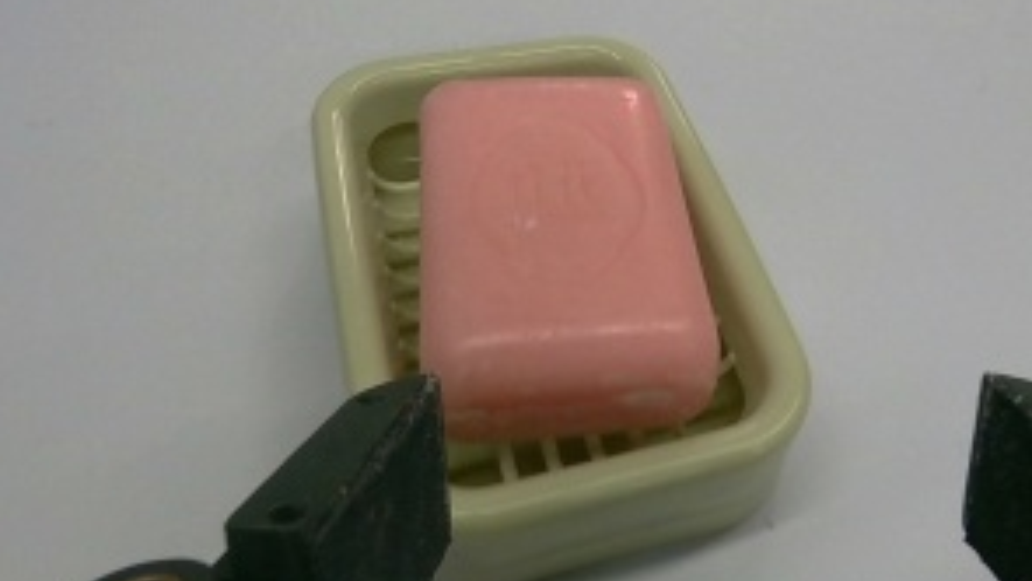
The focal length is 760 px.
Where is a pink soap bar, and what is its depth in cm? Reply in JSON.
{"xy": [568, 316], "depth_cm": 13.8}
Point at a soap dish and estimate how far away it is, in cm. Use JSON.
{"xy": [585, 498], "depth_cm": 12.8}
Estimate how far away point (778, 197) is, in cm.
21.4
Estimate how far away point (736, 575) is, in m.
0.16
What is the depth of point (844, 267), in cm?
20.2
